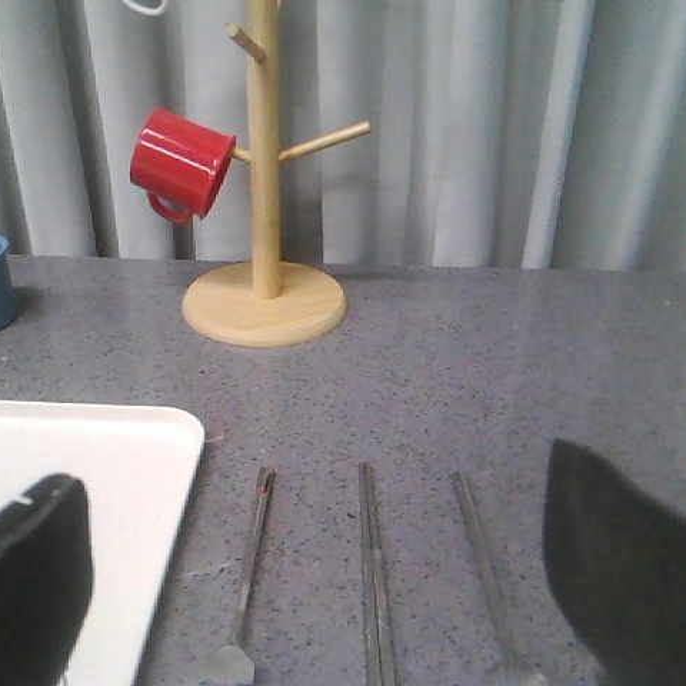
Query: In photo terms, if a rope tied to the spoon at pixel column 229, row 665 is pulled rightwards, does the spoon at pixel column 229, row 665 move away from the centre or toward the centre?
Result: toward the centre
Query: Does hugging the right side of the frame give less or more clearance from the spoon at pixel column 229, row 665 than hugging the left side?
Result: more
